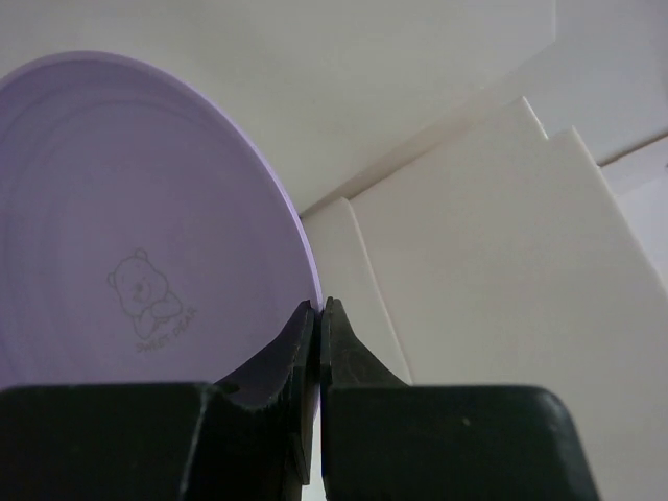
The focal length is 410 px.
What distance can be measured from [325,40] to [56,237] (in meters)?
0.338

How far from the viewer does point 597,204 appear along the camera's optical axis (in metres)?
0.553

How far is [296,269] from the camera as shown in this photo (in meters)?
0.150

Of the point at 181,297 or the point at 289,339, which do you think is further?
the point at 181,297

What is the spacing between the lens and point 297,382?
0.077 meters

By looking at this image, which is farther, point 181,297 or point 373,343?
point 373,343

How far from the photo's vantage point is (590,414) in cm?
54.4

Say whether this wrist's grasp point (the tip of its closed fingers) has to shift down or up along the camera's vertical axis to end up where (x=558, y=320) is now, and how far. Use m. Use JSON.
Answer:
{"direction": "down", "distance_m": 0.075}

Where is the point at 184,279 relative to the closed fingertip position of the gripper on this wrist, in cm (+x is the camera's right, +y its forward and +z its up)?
(-5.5, 1.5, 0.9)

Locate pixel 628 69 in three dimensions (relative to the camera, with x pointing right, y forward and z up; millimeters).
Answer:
(518, 721, 326)

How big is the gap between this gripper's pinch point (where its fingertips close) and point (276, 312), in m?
0.020

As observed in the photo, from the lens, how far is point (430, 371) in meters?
0.662

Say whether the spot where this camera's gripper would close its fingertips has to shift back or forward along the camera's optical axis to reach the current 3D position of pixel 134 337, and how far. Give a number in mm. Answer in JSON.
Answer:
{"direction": "forward", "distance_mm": 25}

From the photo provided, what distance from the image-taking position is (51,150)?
0.534 feet

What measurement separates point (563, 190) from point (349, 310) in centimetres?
38.9

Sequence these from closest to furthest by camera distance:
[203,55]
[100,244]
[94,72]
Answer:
[94,72] → [100,244] → [203,55]

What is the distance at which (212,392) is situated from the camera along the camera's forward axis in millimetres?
35

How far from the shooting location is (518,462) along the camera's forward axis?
30 mm

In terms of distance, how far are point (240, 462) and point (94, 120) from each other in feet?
0.512

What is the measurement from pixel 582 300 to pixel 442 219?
23.0 centimetres

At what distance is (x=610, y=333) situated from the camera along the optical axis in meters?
0.537

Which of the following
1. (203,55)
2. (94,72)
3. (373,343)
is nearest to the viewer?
(94,72)

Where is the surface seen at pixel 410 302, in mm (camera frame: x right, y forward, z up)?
(124, 686, -81)

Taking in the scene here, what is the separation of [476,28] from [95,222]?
48.4 cm

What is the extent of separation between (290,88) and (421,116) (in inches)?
9.51

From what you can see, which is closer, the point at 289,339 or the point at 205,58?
the point at 289,339

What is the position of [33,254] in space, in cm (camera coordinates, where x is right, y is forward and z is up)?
(-13.1, 17.6, 0.0)
